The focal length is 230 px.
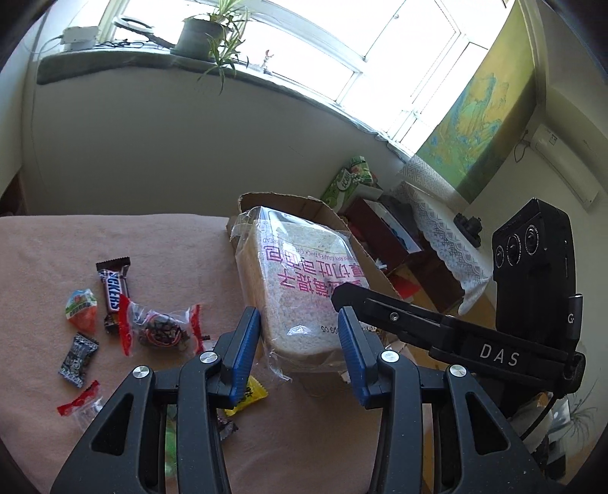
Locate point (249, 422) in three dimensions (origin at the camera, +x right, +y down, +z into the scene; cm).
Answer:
(-4.5, 15.3, 16.7)

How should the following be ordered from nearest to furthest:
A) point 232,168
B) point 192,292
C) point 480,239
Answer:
point 192,292 < point 232,168 < point 480,239

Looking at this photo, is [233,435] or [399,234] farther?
[399,234]

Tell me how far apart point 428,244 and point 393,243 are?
434mm

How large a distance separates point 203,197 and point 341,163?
54.6cm

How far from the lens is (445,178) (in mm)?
1253

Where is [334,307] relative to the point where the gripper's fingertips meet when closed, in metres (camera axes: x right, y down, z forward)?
(0.021, -0.003, 0.002)

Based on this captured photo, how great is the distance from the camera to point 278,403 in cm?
19.3

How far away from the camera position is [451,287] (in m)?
1.229

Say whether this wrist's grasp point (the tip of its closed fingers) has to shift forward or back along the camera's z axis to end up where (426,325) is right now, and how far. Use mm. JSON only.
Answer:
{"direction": "back", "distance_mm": 40}

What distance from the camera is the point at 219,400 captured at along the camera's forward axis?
0.211 feet

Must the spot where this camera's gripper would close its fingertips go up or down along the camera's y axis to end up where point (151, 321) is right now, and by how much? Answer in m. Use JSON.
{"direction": "down", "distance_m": 0.023}

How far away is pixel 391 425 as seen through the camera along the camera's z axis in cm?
4.6

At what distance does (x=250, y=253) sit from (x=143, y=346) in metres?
0.149

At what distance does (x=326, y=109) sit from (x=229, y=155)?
1.158 ft

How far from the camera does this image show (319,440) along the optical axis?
0.178 m

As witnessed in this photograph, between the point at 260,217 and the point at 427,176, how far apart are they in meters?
1.331

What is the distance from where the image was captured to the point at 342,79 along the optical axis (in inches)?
50.92

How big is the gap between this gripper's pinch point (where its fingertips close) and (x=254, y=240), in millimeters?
51

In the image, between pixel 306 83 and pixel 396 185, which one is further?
pixel 306 83

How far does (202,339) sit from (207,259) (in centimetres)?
10.8

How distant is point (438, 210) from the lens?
3.628ft

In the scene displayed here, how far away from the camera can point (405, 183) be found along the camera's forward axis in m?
1.130

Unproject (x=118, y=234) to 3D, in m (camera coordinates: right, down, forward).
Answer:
(-0.226, -0.023, 0.228)

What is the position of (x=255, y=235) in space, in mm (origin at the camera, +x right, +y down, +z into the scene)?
(-27, -11, 140)

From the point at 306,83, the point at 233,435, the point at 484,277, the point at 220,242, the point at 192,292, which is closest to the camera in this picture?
the point at 233,435

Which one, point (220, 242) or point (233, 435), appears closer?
point (233, 435)
